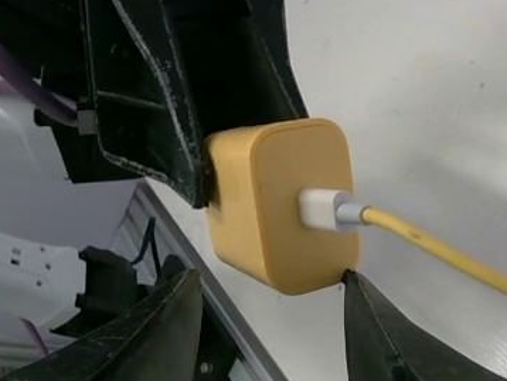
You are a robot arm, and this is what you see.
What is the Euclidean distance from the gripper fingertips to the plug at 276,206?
0.03 m
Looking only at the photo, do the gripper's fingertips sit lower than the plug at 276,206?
yes
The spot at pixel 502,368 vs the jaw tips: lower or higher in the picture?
lower
